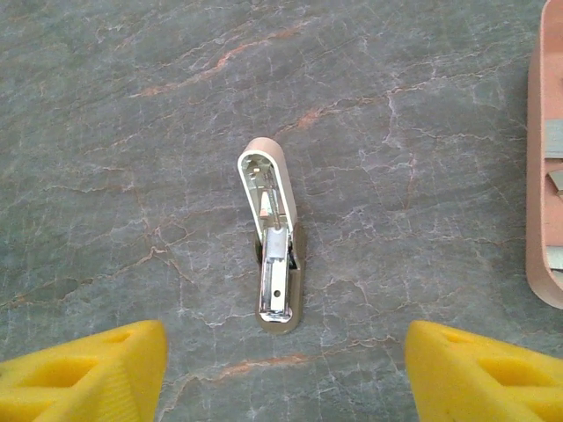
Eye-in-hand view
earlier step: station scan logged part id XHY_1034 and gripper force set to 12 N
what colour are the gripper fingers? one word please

yellow

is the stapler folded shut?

no, it's opened up

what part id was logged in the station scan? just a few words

part id XHY_1034

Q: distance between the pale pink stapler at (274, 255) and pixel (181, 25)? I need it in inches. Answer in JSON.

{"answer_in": 11.1}

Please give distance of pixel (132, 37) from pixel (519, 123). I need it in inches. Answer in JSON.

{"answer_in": 14.7}

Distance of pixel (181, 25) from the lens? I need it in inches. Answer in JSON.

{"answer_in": 13.9}

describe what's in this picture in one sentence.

an opened stapler lies on a dark grey veined stone-look surface between two yellow gripper fingers, with part of a pink tray holding some metallic-looking pieces at the right edge.

